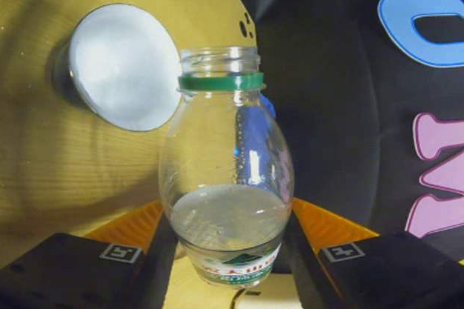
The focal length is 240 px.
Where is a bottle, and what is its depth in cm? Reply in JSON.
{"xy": [225, 168], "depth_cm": 9.1}
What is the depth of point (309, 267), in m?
0.073
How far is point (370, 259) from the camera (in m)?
0.063
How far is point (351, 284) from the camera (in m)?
0.053
